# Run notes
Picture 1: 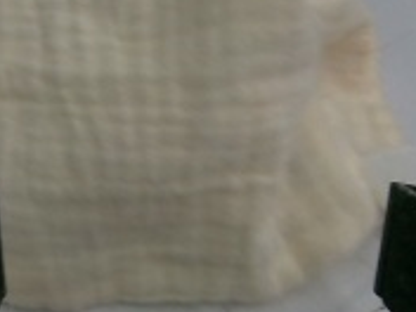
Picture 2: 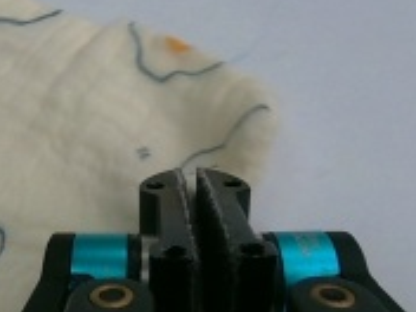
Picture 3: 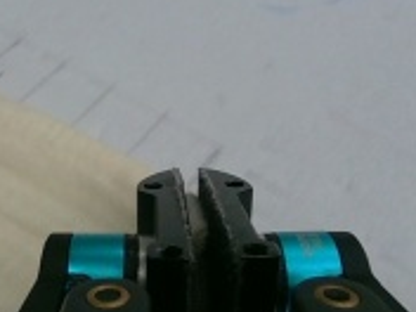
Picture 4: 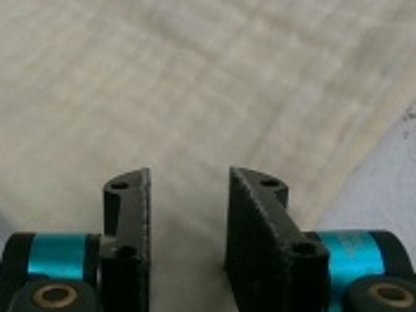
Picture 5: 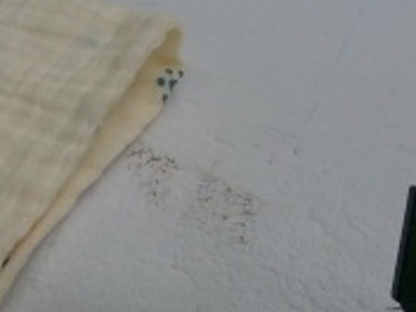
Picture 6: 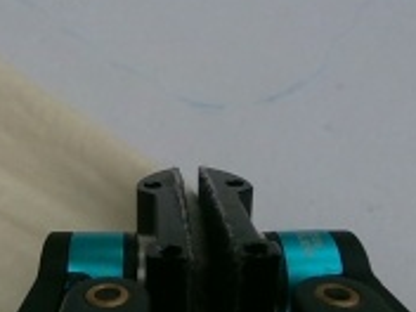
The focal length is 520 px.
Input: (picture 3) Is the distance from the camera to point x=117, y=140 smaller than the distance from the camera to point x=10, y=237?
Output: No.
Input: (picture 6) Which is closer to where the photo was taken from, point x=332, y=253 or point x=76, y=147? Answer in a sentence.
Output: That's point x=332, y=253.
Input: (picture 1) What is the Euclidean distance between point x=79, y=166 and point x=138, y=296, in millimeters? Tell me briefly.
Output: approx 44 millimeters
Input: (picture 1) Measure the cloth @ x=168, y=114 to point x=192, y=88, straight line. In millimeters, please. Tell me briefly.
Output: Roughly 8 millimeters.
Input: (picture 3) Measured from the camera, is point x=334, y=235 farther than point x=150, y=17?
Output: No.
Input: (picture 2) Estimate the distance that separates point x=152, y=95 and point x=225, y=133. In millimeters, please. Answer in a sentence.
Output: They're about 21 millimeters apart.
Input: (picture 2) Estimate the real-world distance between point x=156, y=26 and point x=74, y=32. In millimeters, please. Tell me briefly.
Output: 24 millimeters
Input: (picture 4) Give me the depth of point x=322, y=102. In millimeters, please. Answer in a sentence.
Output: The depth is 134 millimeters.
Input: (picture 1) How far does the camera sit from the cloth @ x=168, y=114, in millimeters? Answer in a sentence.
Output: Its depth is about 128 millimeters.
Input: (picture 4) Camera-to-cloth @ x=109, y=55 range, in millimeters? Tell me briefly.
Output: Looks like 143 millimeters.
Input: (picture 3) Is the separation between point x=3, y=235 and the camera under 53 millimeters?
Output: No.
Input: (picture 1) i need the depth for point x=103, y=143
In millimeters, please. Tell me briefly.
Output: Somewhere near 127 millimeters.
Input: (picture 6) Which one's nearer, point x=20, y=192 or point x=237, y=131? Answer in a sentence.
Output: Pretty sure it's point x=20, y=192.
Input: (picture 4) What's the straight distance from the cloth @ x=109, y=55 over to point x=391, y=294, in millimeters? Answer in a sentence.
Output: The distance is about 99 millimeters.
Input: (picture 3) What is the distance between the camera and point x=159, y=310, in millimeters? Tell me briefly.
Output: 76 millimeters, roughly.
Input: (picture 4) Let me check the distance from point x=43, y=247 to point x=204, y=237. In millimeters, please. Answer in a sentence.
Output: The distance is about 33 millimeters.
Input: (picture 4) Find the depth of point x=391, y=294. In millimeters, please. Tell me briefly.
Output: Roughly 73 millimeters.
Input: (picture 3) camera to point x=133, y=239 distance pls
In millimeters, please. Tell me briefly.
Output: About 85 millimeters.
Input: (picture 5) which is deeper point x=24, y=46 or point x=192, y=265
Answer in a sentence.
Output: Point x=24, y=46 is the more distant one.
